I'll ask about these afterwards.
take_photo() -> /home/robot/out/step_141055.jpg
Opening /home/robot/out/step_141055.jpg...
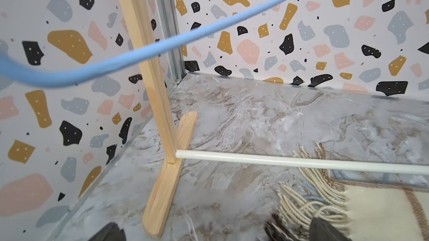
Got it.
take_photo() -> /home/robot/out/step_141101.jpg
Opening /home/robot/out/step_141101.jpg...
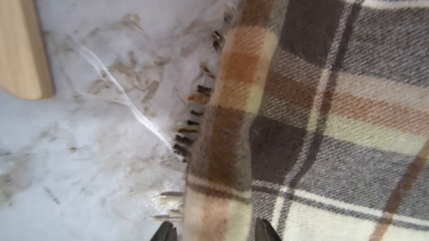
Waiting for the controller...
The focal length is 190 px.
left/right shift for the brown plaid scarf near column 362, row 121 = Right: 9.6 cm.
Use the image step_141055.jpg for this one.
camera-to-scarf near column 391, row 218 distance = 20.7 cm.
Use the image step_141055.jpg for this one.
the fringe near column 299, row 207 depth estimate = 25.1 cm.
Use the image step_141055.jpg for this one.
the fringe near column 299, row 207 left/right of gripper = Right.
